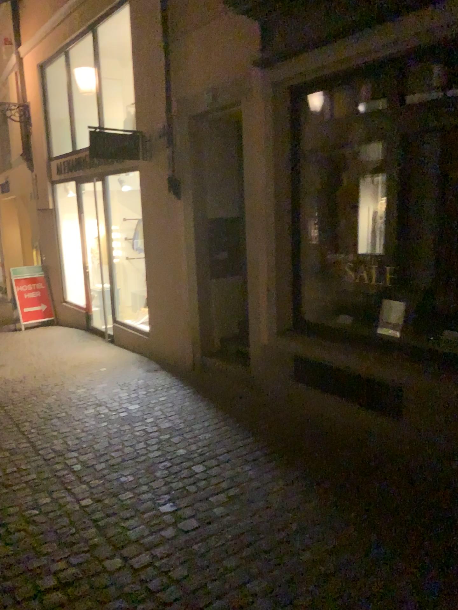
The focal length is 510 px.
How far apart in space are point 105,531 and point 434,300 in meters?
2.76

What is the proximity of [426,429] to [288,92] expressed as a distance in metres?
2.76

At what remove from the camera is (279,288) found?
447 cm

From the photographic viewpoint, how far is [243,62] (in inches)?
172

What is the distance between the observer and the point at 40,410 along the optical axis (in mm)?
4770

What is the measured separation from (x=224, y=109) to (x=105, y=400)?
2.99 m

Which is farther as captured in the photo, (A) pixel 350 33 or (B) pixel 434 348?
(B) pixel 434 348

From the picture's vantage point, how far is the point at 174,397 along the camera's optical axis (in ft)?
16.0

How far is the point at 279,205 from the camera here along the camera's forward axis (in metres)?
4.32

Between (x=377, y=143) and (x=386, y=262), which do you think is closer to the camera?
(x=377, y=143)

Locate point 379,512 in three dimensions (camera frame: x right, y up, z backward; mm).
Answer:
(809, -1145, -2713)

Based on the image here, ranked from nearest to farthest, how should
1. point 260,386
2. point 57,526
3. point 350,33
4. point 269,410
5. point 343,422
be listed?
point 57,526, point 350,33, point 343,422, point 269,410, point 260,386

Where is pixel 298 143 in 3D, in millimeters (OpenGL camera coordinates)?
(600, 1329, -4340)

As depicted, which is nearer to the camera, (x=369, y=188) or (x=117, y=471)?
(x=117, y=471)

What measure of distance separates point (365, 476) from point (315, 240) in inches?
87.0

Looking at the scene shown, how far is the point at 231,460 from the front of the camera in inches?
138

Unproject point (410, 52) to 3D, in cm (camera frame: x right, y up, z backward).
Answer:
(117, 158, -327)

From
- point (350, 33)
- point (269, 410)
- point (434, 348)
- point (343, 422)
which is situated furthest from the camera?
point (269, 410)

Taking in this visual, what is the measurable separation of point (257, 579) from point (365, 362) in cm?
184

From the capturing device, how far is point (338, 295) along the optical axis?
448 centimetres

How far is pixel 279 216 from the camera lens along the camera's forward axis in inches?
171

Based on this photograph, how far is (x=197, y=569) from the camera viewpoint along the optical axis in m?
2.41

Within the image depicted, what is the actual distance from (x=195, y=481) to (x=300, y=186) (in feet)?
8.83
